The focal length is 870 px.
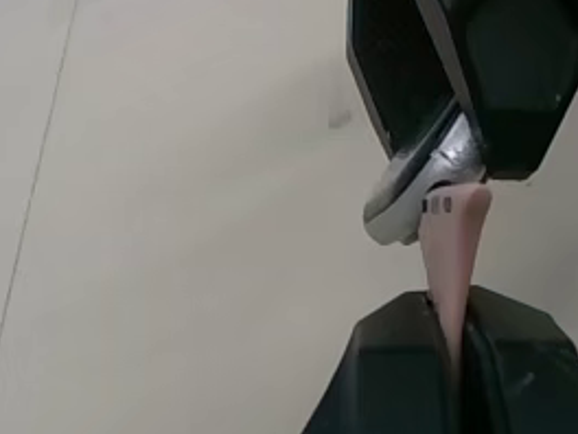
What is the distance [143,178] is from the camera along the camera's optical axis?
1.128 ft

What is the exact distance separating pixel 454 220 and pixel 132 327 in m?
0.216

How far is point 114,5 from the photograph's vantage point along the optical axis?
0.470 metres

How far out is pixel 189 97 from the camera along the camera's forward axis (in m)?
0.365

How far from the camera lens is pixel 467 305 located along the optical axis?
8.5cm

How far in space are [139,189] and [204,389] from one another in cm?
11.3

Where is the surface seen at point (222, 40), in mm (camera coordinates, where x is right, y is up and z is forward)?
(-28, 76, 380)

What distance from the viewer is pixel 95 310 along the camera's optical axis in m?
0.306

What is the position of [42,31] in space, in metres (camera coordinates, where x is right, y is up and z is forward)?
(-0.139, 0.105, 0.505)

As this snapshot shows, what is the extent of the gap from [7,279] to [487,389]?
1.012 feet

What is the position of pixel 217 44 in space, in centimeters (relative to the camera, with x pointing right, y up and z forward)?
(-3.0, 7.4, 38.0)

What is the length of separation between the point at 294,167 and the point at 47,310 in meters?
0.107

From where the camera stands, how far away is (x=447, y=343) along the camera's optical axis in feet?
0.267

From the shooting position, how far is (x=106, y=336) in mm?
293

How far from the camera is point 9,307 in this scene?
33.9 cm

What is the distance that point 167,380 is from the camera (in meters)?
0.262

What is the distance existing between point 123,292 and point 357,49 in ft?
0.591
